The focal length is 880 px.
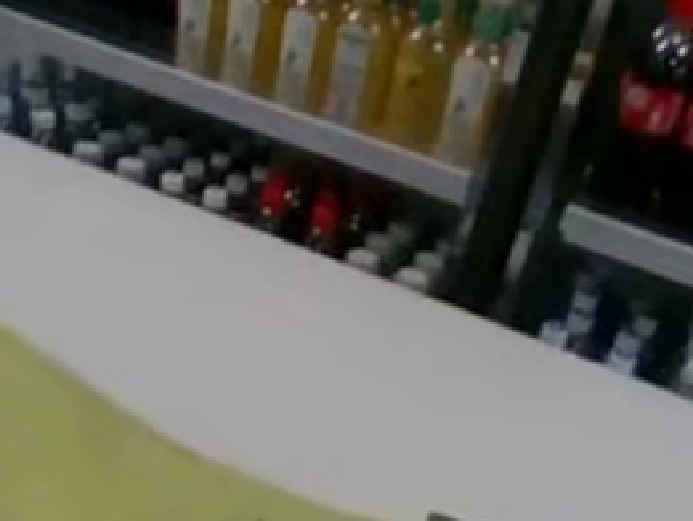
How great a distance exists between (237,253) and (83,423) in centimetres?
20.4

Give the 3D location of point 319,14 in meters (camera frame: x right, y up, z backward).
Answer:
(-0.031, 0.279, -1.049)

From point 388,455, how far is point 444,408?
5.5cm

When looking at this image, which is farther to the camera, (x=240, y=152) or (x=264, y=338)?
(x=240, y=152)

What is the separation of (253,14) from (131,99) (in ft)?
1.426

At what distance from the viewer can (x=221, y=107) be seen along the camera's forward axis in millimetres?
1105

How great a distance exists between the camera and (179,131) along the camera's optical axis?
1407mm

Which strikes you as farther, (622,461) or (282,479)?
(622,461)

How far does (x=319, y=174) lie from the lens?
124.3 centimetres

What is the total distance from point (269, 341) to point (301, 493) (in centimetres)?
11.4

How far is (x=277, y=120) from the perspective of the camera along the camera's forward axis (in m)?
1.072

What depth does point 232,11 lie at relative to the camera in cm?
108.8

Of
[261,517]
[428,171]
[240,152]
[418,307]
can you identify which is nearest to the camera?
[261,517]

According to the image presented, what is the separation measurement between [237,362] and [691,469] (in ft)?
0.744

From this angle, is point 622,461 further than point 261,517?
Yes

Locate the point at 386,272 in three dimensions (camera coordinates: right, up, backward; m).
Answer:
(0.050, -0.017, -1.131)

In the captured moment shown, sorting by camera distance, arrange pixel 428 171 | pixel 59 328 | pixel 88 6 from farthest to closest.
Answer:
pixel 88 6 > pixel 428 171 > pixel 59 328

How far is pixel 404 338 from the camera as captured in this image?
47.6cm

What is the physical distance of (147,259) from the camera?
496 millimetres

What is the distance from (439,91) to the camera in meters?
1.022

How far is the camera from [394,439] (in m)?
0.393

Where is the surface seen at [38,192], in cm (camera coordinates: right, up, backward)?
(-19.0, 4.1, -54.6)

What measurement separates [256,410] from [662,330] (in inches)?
33.08
